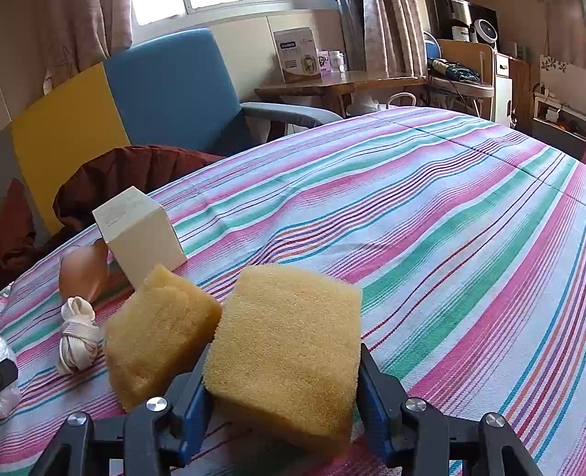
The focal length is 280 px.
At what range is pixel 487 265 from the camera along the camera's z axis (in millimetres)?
149

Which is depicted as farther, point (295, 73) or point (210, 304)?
point (295, 73)

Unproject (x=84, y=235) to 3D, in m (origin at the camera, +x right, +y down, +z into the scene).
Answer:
(-0.276, -0.013, 0.303)

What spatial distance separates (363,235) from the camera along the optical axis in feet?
0.648

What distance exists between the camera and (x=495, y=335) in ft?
0.360

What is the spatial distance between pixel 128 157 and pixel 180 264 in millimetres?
366

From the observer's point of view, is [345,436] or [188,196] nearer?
[345,436]

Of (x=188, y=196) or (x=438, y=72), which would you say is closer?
(x=188, y=196)

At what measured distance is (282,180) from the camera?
0.972ft

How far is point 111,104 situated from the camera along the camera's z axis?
664 millimetres

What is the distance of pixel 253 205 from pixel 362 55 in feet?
4.743

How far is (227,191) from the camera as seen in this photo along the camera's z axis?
300 mm

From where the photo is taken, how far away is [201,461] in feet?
0.287

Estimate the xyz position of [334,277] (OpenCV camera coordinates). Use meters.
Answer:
(0.025, 0.024, 0.168)

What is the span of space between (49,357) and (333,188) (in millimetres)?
288

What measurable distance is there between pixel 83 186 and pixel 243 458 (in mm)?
546

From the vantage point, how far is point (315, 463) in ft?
0.271

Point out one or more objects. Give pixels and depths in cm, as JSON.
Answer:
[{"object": "yellow sponge block", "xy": [287, 335], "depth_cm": 9.7}]
